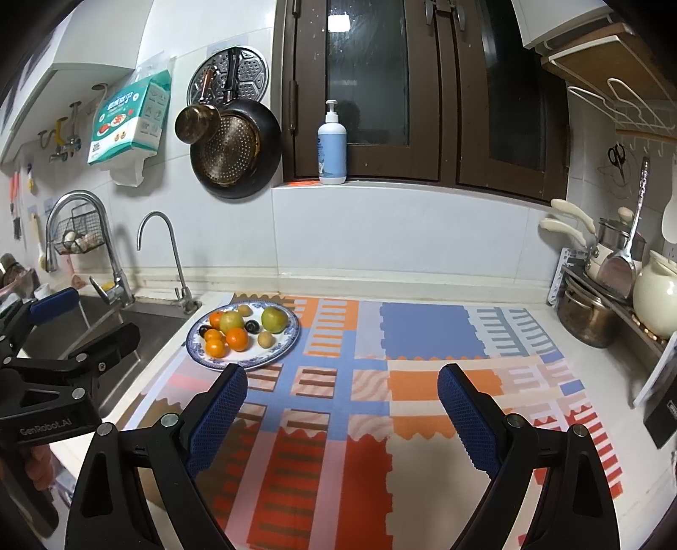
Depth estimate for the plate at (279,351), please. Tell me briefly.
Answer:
40.6 cm.
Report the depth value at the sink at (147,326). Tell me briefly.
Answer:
About 50.1 cm.
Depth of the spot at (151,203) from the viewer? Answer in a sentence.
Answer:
Its depth is about 53.8 cm.
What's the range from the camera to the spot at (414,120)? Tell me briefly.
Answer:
Somewhere near 47.6 cm.
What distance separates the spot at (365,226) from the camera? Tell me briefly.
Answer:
Approximately 53.6 cm.
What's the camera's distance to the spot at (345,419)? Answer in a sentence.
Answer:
I'd say 30.5 cm.
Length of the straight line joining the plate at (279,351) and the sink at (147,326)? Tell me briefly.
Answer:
Looks like 38.3 cm.
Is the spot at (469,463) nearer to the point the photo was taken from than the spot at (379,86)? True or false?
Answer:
True.
